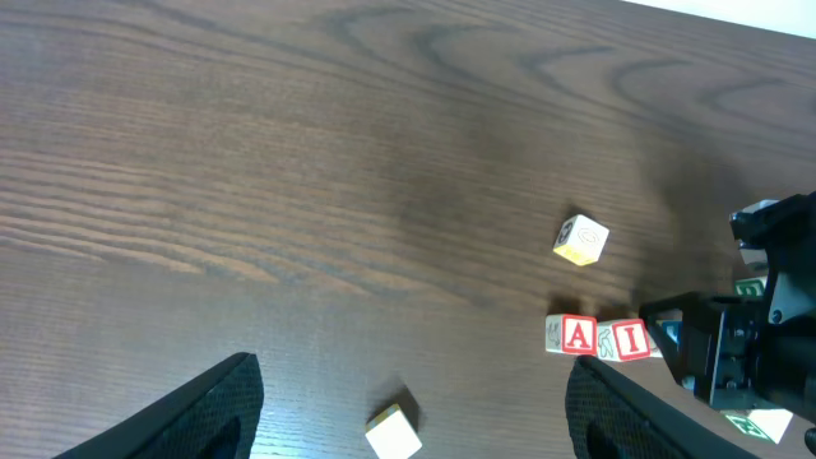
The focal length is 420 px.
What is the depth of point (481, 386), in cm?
33.8
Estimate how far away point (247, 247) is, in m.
0.34
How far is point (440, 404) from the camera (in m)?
0.33
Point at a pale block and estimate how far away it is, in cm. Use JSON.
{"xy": [760, 425], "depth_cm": 32.8}
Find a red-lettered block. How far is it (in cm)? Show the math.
Pixel: (570, 338)
Endpoints: (570, 353), (572, 315)
Apparent size = √((572 − 570)² + (353 − 315)²) = 38 px
True size ≈ 3.0 cm
Distance = focal length × true size / apparent size = 420 × 3.0 / 38 = 33.2 cm
